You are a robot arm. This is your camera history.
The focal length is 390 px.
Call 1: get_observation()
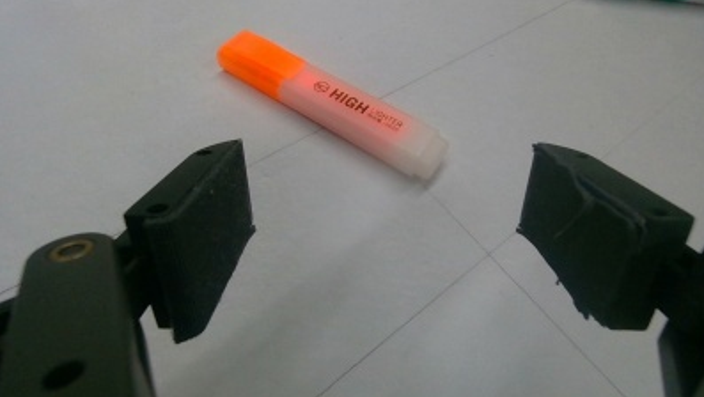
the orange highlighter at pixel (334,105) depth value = 18 cm
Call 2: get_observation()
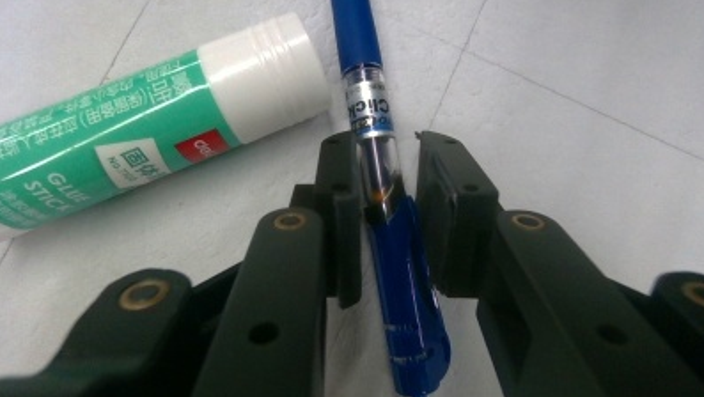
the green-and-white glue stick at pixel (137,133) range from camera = 9 cm
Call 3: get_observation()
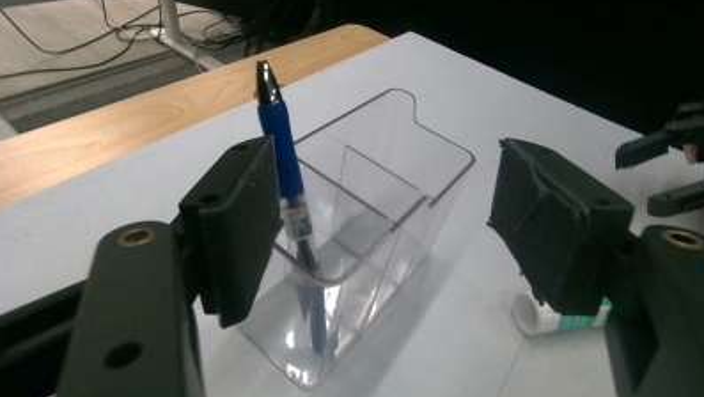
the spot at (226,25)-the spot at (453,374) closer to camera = the spot at (453,374)
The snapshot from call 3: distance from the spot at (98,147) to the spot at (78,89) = 136 cm
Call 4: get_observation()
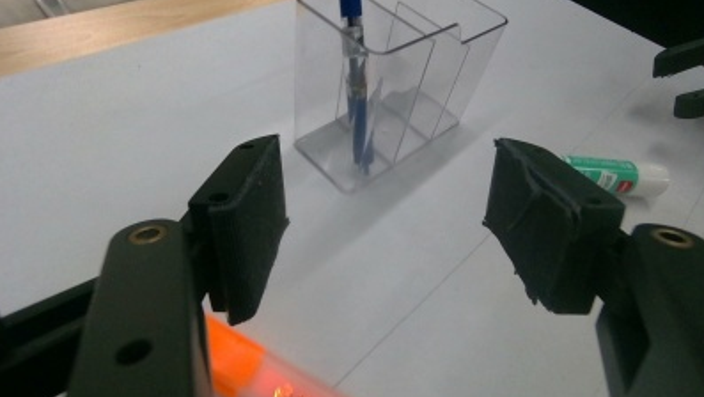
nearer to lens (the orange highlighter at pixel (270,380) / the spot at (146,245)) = the spot at (146,245)
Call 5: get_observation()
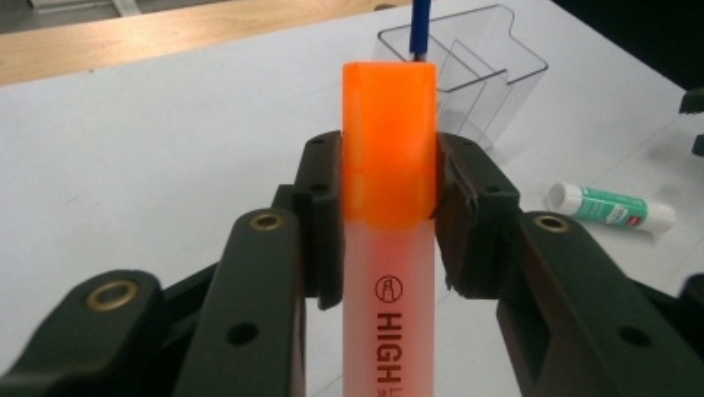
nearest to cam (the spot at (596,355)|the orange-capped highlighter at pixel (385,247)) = the spot at (596,355)
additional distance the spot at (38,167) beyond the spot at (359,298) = 15 cm
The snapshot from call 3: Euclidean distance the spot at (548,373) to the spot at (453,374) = 6 cm
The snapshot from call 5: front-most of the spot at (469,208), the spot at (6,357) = the spot at (469,208)
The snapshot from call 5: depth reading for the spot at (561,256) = 7 cm
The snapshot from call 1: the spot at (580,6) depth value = 25 cm
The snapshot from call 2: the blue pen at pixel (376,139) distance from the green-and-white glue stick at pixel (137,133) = 5 cm
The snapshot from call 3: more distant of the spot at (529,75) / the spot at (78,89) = the spot at (78,89)
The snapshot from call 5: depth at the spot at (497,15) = 29 cm
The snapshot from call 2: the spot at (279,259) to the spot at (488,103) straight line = 8 cm
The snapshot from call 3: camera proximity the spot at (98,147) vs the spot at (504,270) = the spot at (504,270)
